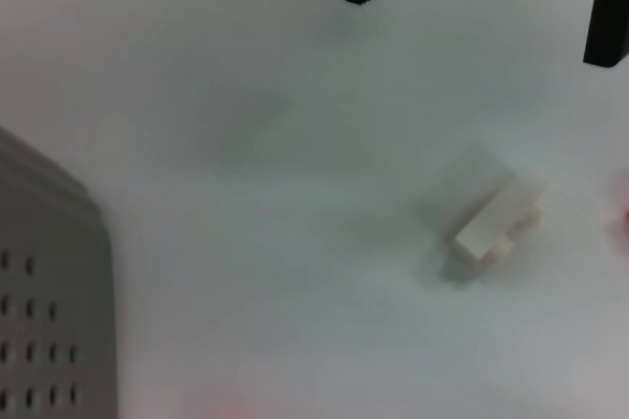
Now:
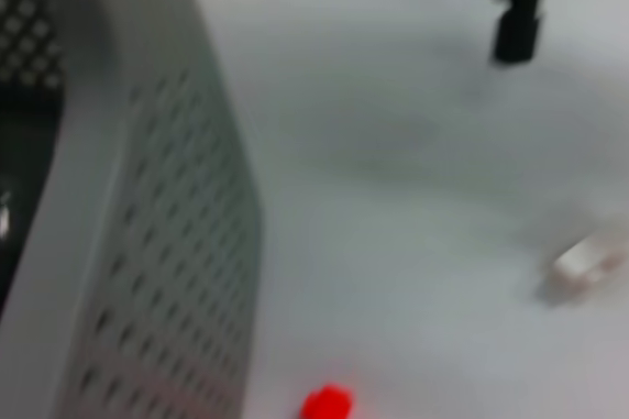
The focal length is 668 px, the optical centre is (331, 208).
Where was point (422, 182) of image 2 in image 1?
[298, 154]
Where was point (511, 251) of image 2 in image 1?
[409, 226]
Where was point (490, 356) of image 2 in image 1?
[395, 359]
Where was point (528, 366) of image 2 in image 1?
[438, 364]
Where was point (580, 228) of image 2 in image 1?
[485, 183]
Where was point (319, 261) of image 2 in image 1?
[190, 274]
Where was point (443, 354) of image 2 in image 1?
[342, 364]
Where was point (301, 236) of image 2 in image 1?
[166, 247]
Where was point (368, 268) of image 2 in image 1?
[248, 274]
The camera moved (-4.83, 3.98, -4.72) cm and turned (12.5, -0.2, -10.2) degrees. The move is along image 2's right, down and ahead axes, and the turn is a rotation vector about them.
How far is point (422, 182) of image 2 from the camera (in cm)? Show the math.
Same point in image 1: (298, 154)
Lens distortion: small
Without the rotation = (298, 154) rotated by (-12.5, 0.2, 10.2) degrees = (297, 295)
Shift in x = 297 - 422 = -125 px
Pixels from centre = 297 - 331 = -34 px
Depth = (focal length × move right - pixels from centre × move ahead) / shift = (668 × (-4.83) - (-34) × (-4.72)) / (-125) = (-3226.44 - 160.48) / (-125) = -3386.92 / (-125) = 27.1 cm
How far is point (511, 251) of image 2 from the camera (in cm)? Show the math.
Same point in image 1: (409, 226)
Lens distortion: small
Without the rotation = (409, 226) rotated by (-12.5, 0.2, 10.2) degrees = (396, 389)
Shift in y = 389 - 251 = 138 px
Pixels from centre = 389 - 208 = 181 px
Depth = (focal length × move down - pixels from centre × move ahead) / shift = (668 × 3.98 - 181 × (-4.72)) / 138 = (2658.64 - (-854.32)) / 138 = 3512.96 / 138 = 25.5 cm
